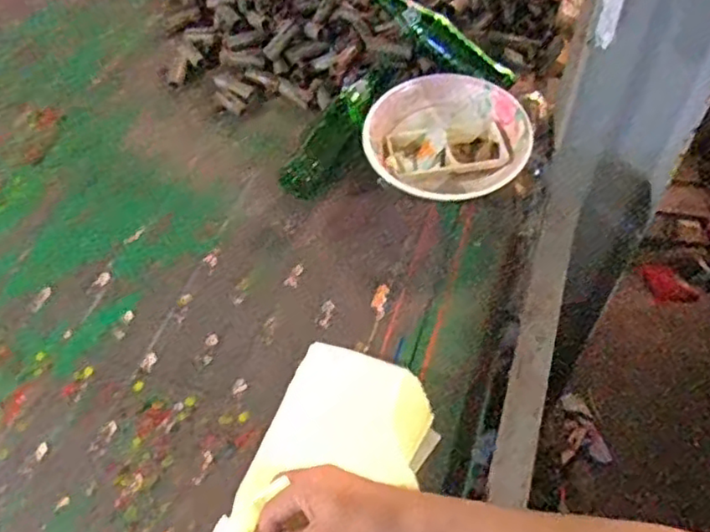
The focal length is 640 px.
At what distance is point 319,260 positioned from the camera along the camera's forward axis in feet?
2.416

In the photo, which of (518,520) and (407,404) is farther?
(407,404)

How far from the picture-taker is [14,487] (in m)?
0.599

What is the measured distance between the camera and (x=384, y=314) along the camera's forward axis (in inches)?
27.37

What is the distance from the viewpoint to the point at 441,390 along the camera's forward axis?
634mm

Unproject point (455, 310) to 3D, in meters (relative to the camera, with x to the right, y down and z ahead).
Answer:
(0.111, 0.049, 0.695)

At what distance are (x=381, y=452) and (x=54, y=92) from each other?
2.282 ft

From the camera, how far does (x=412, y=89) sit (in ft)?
2.616

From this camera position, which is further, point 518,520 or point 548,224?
point 548,224

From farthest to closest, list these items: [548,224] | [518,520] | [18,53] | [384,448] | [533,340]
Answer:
[18,53]
[548,224]
[533,340]
[384,448]
[518,520]

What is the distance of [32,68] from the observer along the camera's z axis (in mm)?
955

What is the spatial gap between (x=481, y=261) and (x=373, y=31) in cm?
37.4

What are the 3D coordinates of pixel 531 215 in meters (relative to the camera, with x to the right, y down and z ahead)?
(0.208, -0.060, 0.746)

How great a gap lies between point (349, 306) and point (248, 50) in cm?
43.7

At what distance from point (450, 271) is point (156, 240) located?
1.128 ft

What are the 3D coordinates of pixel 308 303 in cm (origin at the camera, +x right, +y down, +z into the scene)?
(-5.1, 4.1, 70.9)

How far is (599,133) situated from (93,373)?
68.0cm

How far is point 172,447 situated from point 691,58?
0.675m

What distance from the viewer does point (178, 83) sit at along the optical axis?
2.992 ft

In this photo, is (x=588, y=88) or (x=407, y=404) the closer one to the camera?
(x=407, y=404)

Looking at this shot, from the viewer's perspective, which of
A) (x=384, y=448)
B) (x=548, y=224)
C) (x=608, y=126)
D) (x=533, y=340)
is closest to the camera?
(x=384, y=448)

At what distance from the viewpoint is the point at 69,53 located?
0.976 m

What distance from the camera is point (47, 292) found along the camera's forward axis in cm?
72.8
